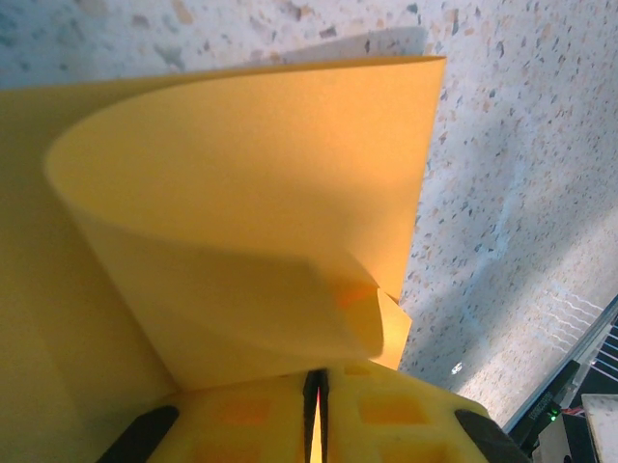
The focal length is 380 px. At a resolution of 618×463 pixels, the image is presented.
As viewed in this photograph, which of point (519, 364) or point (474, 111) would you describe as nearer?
point (474, 111)

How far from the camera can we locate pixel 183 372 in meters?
0.066

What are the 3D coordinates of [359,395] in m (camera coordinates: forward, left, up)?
(0.067, -0.009, -0.029)

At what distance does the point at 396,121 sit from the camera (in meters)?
0.073

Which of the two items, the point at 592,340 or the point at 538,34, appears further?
the point at 592,340

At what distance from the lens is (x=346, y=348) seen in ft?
0.275

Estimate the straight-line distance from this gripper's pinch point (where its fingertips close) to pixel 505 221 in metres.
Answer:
0.092

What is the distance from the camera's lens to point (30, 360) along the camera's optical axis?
0.049 meters

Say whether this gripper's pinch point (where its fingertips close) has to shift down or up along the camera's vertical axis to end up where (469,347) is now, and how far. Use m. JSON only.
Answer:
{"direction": "down", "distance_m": 0.019}

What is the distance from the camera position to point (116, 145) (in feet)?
0.147

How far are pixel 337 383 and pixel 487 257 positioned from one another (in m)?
0.094

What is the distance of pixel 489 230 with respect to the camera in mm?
131

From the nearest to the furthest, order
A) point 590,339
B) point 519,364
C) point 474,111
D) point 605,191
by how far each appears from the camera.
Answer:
point 474,111 < point 605,191 < point 519,364 < point 590,339

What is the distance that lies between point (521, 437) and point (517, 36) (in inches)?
15.90

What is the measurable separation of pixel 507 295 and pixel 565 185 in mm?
56

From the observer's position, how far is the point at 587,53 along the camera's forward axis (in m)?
0.125

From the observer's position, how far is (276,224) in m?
0.066

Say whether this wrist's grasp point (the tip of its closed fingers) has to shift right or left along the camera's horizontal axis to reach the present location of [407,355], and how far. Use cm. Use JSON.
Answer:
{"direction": "right", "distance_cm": 3.3}

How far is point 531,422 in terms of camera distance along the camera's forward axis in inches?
14.56

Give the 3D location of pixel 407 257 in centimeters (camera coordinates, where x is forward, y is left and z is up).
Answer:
(9.7, -2.6, -0.7)

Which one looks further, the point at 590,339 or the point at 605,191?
the point at 590,339

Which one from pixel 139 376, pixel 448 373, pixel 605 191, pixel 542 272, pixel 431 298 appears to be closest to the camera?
pixel 139 376

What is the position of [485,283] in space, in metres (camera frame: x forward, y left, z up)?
(0.150, -0.071, -0.021)

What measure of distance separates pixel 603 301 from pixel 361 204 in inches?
18.46

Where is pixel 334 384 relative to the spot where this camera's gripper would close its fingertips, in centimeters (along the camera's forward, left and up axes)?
(-2.3, -0.4, 0.5)

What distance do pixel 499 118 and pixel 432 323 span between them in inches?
2.77
